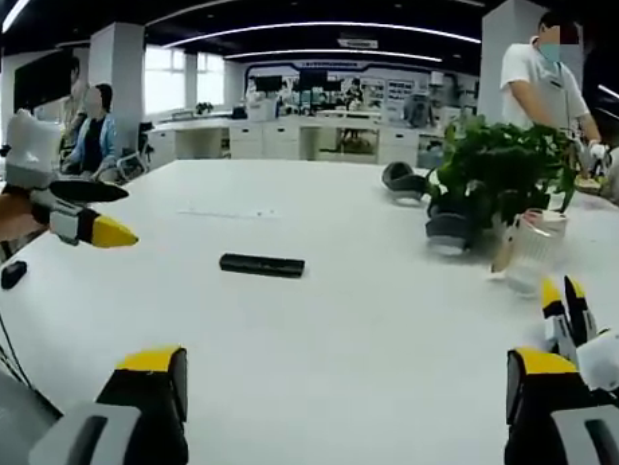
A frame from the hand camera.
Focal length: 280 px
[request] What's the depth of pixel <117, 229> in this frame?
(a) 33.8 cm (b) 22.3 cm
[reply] b
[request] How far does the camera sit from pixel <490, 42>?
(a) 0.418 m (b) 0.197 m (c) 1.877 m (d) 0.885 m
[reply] c
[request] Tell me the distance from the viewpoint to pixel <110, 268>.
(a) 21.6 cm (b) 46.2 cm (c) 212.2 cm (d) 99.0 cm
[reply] b
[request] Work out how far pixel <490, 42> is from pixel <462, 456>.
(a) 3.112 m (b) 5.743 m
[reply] a
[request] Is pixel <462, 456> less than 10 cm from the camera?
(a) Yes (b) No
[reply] b
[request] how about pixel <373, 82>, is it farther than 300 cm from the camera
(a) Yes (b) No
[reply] a
